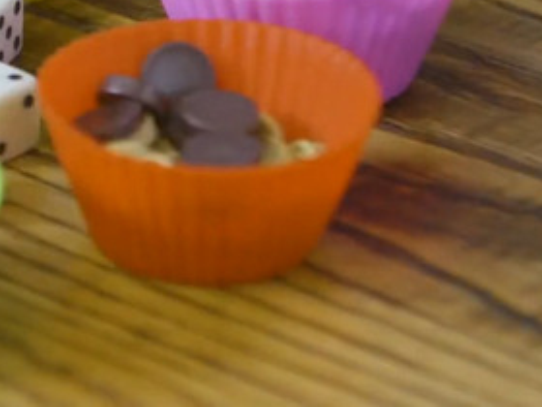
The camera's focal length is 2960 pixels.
Query: What's the distance to the orange silicone cupcake liner at pixel (215,196) from the camera position (centimeters)?
Result: I'd estimate 55.8 cm.
Query: From the camera's point of view, is the point at (498,93) more than 37 cm away?
Result: Yes
Query: The orange silicone cupcake liner at pixel (215,196) from the point at (355,266), distance (centimeters)?
Result: Straight line: 3.9 cm.
Query: Work out how far the point at (304,115) is from the camera's viewpoint. Use centimeters.
Result: Roughly 59.7 cm.
Query: camera to the point at (355,266) distance pls
Use centimeters.
Result: Depth: 57.9 cm.
Query: Now find how far the point at (498,93) is from the point at (455,187). Use centimeters.
Result: ~4.1 cm
Query: From the camera, how far is the point at (455,187) (centimeters)?
Result: Roughly 60.3 cm from the viewpoint.
